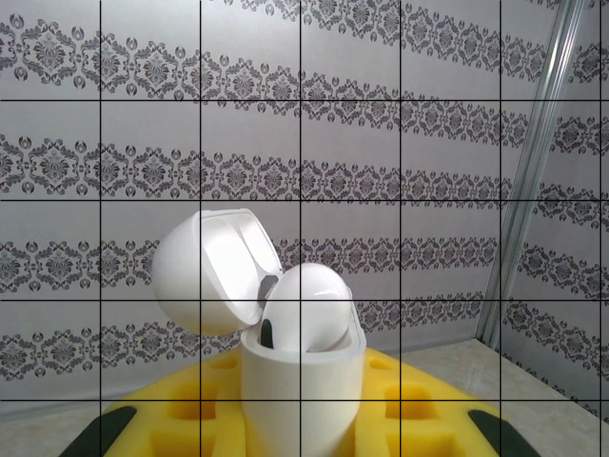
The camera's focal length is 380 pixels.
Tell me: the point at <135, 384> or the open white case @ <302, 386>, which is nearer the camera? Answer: open white case @ <302, 386>
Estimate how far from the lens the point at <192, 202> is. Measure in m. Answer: 0.559
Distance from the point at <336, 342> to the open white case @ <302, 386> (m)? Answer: 0.012
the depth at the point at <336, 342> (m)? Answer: 0.069
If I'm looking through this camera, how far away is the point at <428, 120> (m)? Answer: 0.689
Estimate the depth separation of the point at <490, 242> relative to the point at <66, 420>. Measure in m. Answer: 0.339
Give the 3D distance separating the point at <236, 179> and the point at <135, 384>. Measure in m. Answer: 0.366
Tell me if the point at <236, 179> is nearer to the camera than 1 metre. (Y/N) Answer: Y.
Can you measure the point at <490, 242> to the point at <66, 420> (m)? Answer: 0.861
